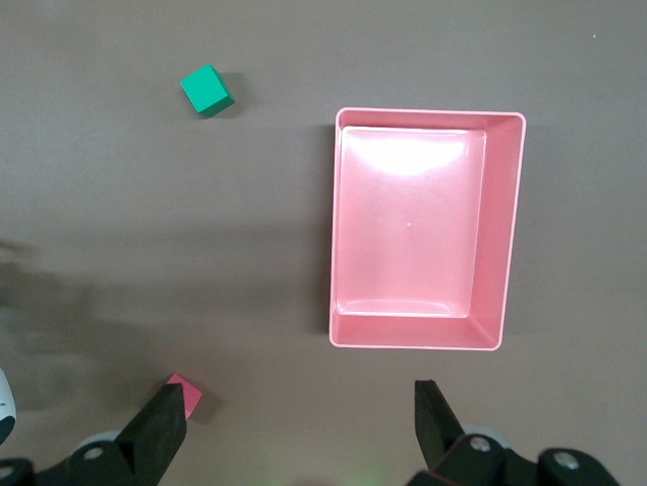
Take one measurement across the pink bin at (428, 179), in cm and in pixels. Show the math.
Physical size ≈ 25.1 cm
Edge pixels: (334, 226), (512, 232)
Size in the image = √((512 - 334)² + (232 - 226)²) = 178 px
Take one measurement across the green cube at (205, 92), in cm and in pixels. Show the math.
Physical size ≈ 5.2 cm
Edge pixels: (191, 101), (223, 82)
Size in the image = √((223 - 191)² + (101 - 82)²) = 37 px
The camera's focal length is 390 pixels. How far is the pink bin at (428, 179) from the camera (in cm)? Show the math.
Distance = focal length × physical size / size in the image = 390 × 25.1 / 178 = 55.0 cm
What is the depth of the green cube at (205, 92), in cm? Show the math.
Distance = focal length × physical size / size in the image = 390 × 5.2 / 37 = 54.8 cm
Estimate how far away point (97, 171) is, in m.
0.606
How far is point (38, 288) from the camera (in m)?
0.643
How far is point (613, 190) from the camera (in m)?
0.597
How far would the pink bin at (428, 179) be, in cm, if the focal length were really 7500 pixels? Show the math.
Distance = focal length × physical size / size in the image = 7500 × 25.1 / 178 = 1057.6 cm
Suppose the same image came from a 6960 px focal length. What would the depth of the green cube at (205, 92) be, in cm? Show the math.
Distance = focal length × physical size / size in the image = 6960 × 5.2 / 37 = 978.2 cm
